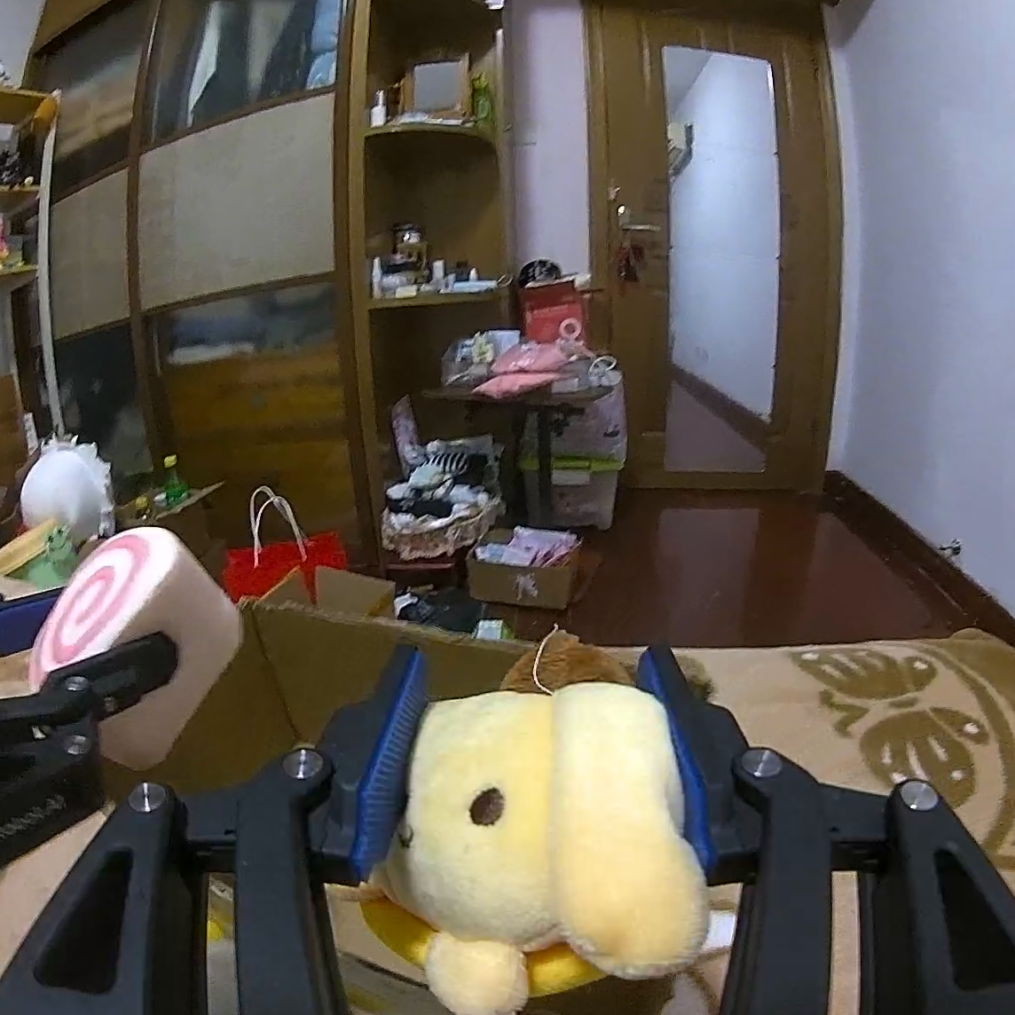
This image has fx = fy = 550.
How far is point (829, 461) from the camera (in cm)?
187.6
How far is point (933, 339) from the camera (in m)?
1.194
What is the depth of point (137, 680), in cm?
13.1
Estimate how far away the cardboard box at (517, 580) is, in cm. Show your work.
Actual size: about 24.0 cm
Endpoints: (468, 580), (575, 580)
Apparent size = 575 - 468 = 107 px
Depth = focal length * actual size / apparent size = 550 * 24.0 / 107 = 123.4 cm
